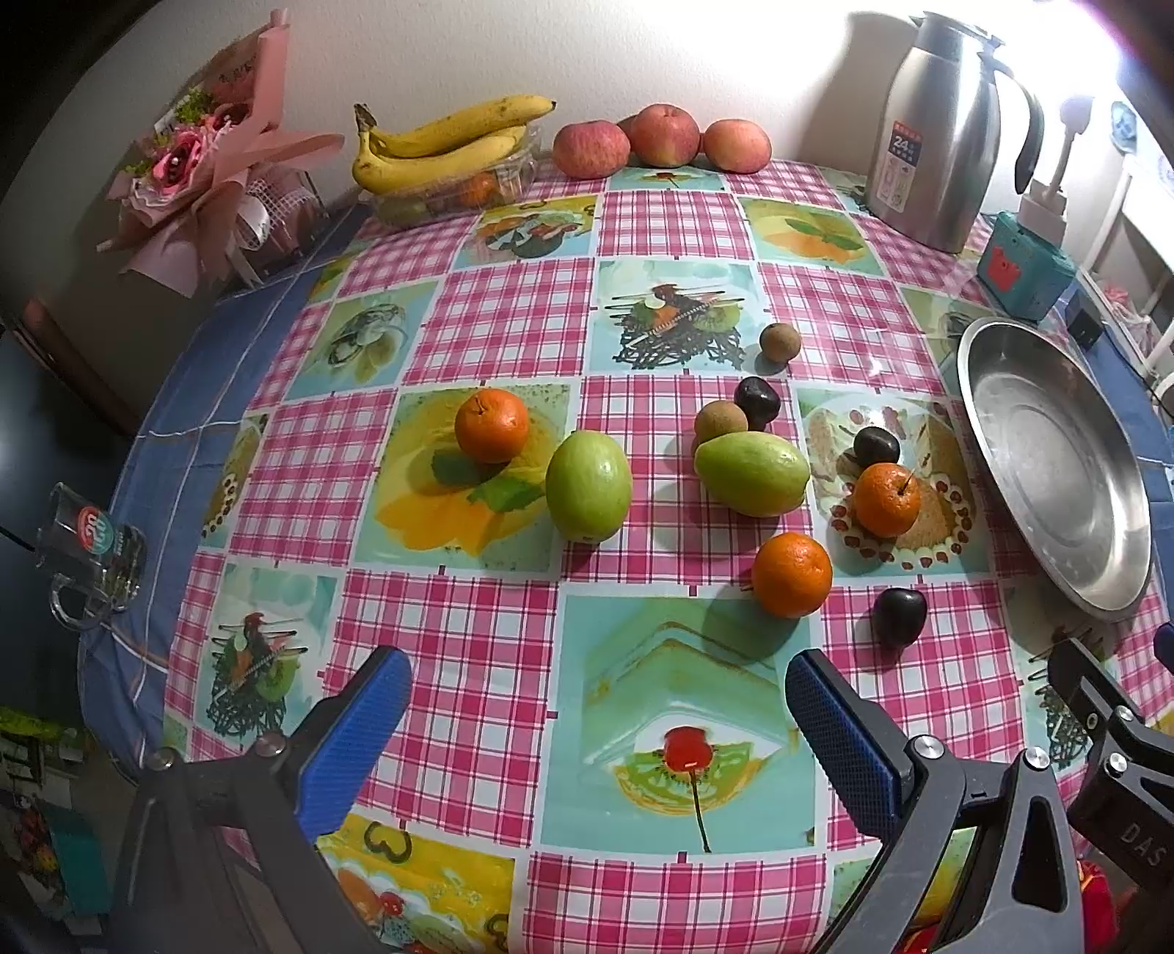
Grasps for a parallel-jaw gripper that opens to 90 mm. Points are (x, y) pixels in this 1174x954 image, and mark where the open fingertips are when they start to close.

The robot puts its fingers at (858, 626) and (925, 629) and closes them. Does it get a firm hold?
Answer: Yes

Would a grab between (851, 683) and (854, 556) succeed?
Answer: No

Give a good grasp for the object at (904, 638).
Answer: [[875, 570], [906, 671]]

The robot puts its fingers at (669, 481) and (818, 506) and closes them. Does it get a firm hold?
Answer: Yes

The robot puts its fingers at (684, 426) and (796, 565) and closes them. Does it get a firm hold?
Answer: No

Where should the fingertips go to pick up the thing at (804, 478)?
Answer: [[685, 539], [802, 437]]

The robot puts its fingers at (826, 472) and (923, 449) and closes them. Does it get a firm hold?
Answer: No

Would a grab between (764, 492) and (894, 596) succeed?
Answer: No

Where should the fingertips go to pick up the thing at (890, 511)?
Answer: [[820, 515], [927, 494]]

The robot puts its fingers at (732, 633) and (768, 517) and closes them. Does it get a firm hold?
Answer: No

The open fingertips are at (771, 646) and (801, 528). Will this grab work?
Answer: Yes

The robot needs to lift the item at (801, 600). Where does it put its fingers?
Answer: [[740, 536], [825, 631]]

